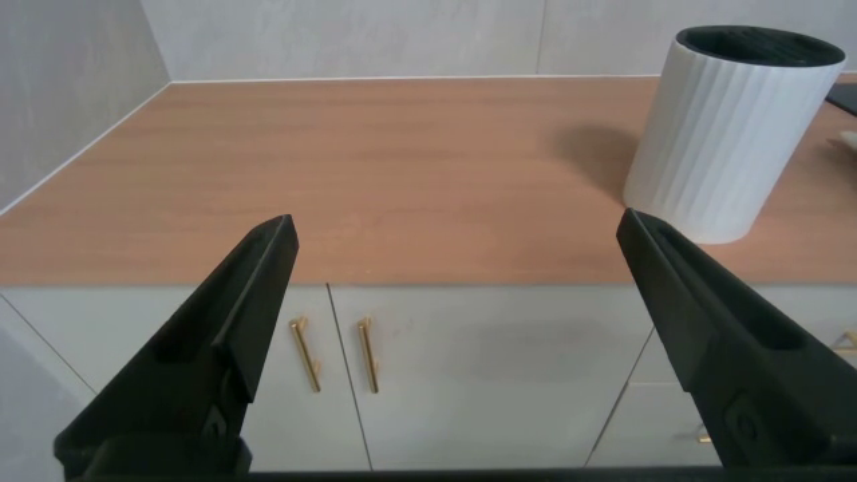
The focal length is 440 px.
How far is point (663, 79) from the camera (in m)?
0.460
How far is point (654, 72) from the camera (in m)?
0.918
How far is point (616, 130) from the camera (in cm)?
72.7
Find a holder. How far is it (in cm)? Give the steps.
Pixel: (730, 127)
Edge pixels: (658, 87), (791, 157)
Apparent size = sqrt((791 - 658)^2 + (157 - 87)^2) = 150 px
True size: about 14.7 cm
Distance = focal length * true size / apparent size = 440 * 14.7 / 150 = 43.1 cm
